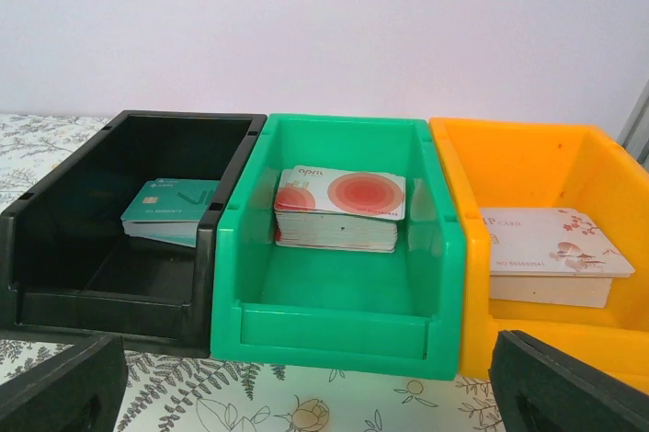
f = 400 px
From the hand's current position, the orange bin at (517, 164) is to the right.
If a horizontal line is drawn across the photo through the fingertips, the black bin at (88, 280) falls above it.
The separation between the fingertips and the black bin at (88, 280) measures 23 centimetres.
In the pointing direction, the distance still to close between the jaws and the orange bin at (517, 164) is 21 centimetres.
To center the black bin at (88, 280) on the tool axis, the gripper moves 15 centimetres left and 8 centimetres down.
